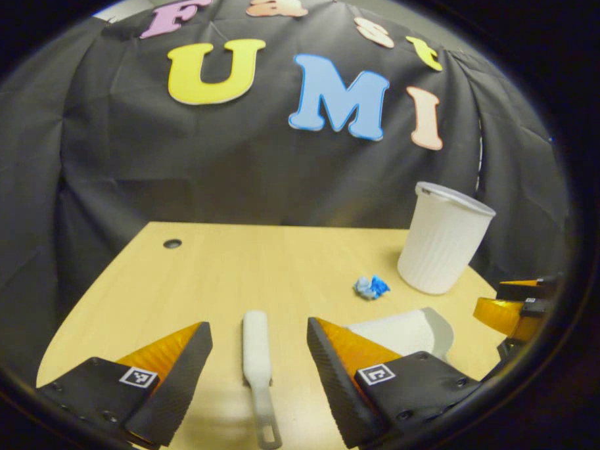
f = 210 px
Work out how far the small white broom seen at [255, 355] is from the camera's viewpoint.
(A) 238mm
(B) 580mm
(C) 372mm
A
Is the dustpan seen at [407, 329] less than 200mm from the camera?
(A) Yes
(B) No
B
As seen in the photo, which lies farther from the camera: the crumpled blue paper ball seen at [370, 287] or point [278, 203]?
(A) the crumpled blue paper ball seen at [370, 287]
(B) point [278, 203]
B
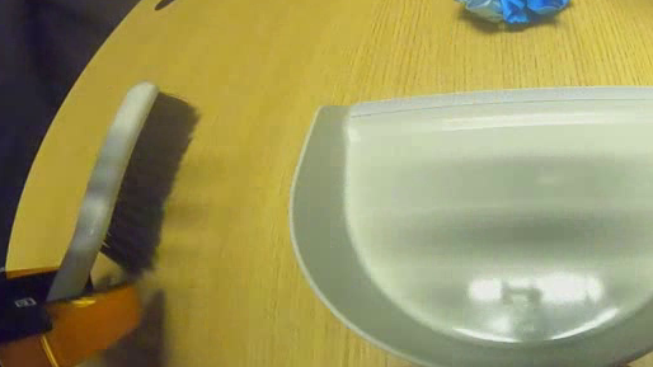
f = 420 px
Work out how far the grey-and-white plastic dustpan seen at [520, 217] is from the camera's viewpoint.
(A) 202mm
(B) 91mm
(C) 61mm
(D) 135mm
D
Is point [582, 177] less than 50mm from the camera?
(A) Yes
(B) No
B
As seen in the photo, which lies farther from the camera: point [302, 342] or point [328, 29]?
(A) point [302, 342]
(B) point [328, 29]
B
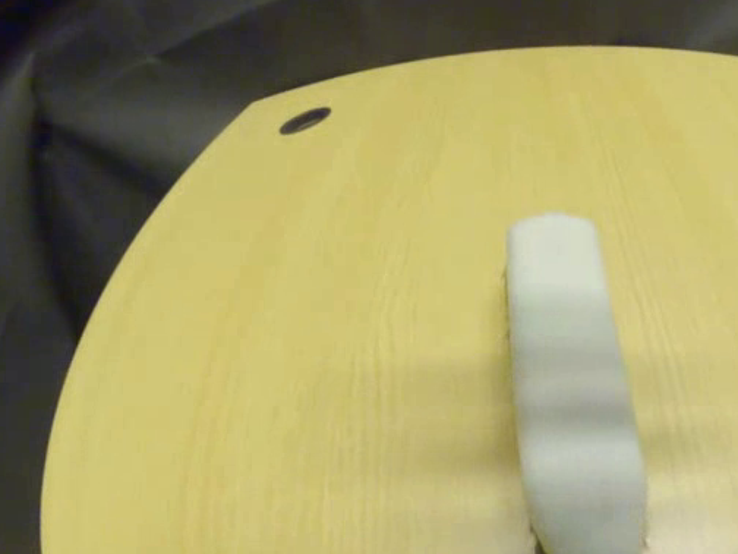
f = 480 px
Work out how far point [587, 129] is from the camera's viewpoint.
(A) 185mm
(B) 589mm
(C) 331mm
C
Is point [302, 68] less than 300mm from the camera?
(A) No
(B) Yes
A
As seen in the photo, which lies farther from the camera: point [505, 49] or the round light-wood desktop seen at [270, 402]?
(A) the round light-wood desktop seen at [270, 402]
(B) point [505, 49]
B
